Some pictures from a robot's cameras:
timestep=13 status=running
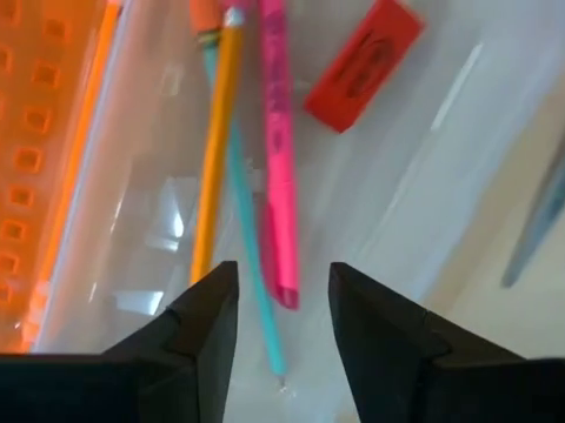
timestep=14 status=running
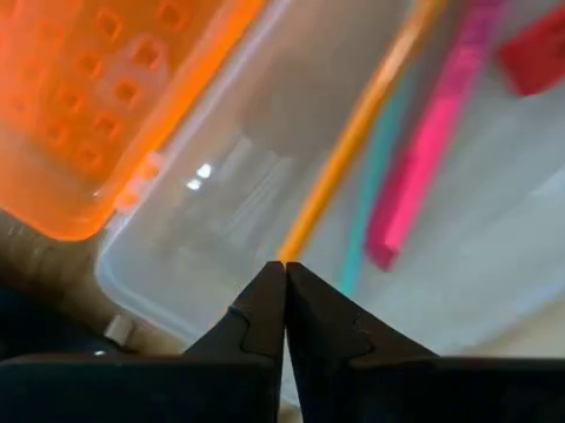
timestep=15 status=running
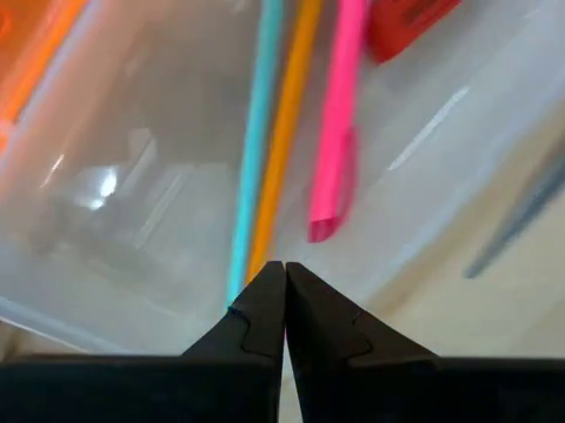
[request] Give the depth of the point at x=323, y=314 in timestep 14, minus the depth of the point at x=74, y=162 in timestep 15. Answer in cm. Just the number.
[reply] -7.8
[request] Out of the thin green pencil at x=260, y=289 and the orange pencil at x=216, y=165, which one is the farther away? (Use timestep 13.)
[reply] thin green pencil
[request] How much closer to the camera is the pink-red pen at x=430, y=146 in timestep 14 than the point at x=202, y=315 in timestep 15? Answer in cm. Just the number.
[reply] 4.5
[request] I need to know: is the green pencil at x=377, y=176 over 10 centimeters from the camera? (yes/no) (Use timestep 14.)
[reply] Yes.
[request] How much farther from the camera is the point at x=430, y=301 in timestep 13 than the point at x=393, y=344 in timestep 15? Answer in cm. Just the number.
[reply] 15.2
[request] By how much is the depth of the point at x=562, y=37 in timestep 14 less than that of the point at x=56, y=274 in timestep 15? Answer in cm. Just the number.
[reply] 4.2
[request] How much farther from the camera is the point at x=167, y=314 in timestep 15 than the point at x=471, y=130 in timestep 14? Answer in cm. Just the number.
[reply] 3.3
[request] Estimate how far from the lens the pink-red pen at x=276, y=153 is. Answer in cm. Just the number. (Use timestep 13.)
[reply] 15.3
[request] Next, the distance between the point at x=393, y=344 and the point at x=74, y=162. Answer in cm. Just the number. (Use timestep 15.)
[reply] 14.4
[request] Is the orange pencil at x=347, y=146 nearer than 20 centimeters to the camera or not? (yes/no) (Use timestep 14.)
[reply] Yes.
